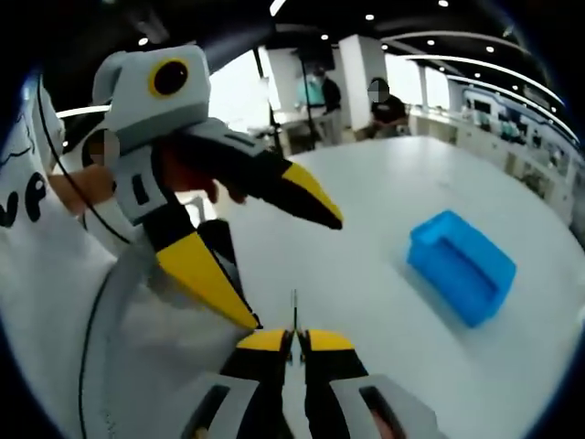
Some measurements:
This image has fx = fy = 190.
does pixel (437, 296) sit closer to the lens than pixel (424, 355) does
(yes/no)
=> No
How far into the scene is pixel (421, 101), counting from the camera?
=> 129.7 in
I want to know how far pixel (351, 325) is from the camera.
=> 8.2 in
depth of pixel (430, 120)
=> 84.3 in
Is the camera more than 7 in away from pixel (253, 150)? (yes/no)
=> No
Find the depth of pixel (313, 319).
=> 8.8 in
Estimate the true distance between pixel (437, 296) and pixel (253, 150).
=> 11.0 in
how far is pixel (313, 319) from pixel (424, 355) in real life
=> 5.9 in
